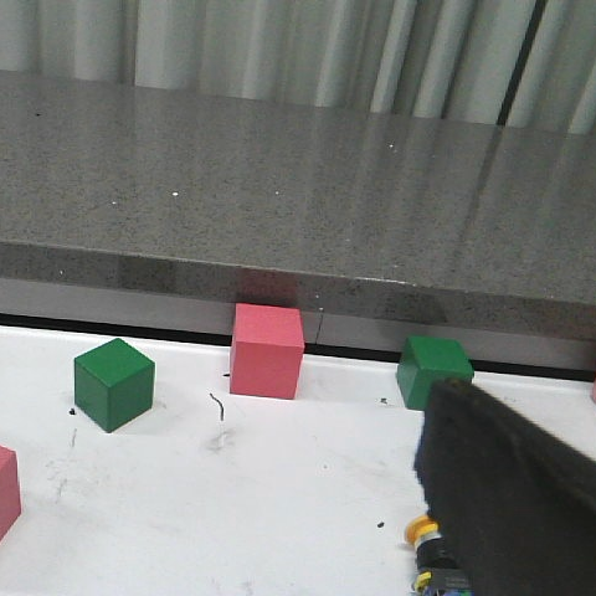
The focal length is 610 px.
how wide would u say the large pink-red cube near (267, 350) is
Looks like 6.0 cm.
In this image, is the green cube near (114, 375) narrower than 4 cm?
no
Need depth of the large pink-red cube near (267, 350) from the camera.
Roughly 52.0 cm from the viewpoint.
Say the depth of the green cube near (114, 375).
Around 47.9 cm.
